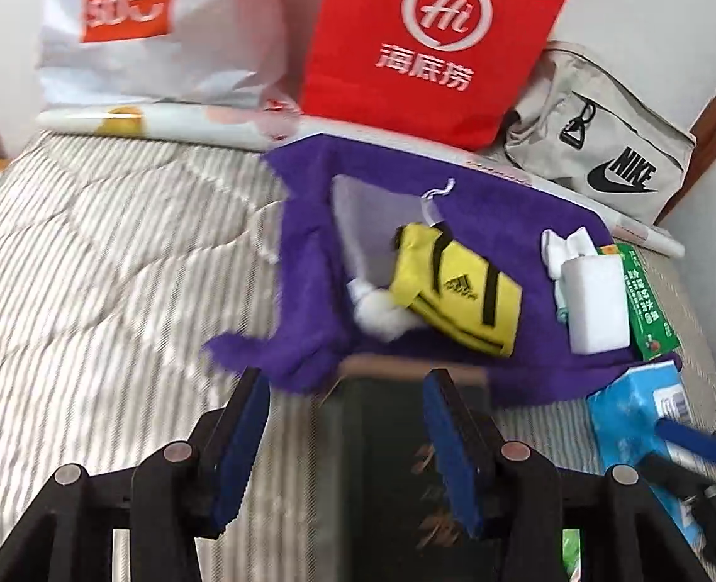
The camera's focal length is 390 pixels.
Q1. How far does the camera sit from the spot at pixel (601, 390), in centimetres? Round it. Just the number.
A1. 26

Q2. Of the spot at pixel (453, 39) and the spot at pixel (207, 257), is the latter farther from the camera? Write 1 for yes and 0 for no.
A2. 0

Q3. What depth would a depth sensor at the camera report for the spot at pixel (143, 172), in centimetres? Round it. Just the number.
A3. 28

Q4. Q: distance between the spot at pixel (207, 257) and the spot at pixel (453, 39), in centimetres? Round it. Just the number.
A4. 30

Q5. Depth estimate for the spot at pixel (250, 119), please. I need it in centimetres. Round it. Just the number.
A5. 30

